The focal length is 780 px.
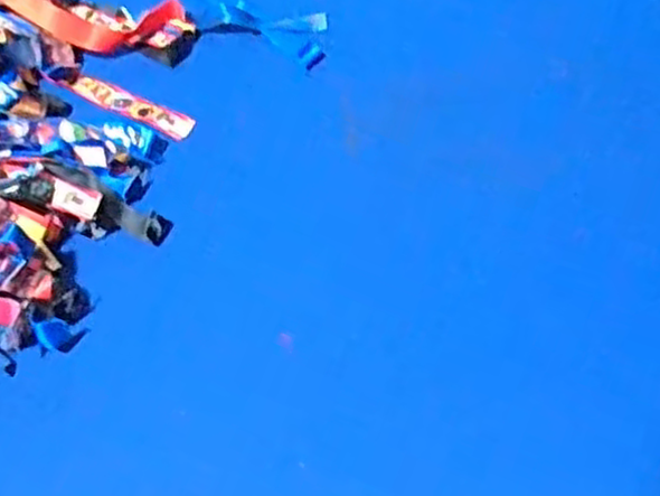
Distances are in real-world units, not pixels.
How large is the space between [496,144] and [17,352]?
1.264 ft

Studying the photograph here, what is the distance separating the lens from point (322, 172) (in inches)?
23.61

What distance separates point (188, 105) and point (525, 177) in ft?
0.891

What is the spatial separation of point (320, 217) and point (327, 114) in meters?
0.084

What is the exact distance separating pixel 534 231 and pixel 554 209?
0.023 metres

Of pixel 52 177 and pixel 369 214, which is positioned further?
pixel 369 214

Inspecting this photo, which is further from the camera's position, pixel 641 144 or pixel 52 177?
pixel 641 144

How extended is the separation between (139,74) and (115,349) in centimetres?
24.4

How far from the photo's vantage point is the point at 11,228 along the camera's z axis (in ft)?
1.598

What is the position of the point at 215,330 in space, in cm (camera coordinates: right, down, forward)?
(-8.1, 5.9, 55.1)

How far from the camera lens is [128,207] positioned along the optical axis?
1.765 feet

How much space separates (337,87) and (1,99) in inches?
10.01

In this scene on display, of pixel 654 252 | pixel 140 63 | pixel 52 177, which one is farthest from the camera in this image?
pixel 140 63

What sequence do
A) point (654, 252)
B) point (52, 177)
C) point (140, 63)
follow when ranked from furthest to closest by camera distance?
point (140, 63)
point (654, 252)
point (52, 177)

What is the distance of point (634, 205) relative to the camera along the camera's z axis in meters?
0.602

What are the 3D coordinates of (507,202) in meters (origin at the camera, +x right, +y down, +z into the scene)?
(0.140, -0.036, 0.613)

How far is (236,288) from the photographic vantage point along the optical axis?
0.561 meters

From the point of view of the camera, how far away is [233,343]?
55.6cm

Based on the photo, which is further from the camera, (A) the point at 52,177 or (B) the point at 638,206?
(B) the point at 638,206

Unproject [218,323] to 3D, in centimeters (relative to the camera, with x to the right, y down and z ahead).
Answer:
(-7.9, 5.3, 55.2)

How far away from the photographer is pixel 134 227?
540 millimetres

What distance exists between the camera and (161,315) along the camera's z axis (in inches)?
20.92

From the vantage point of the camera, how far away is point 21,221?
51.7cm
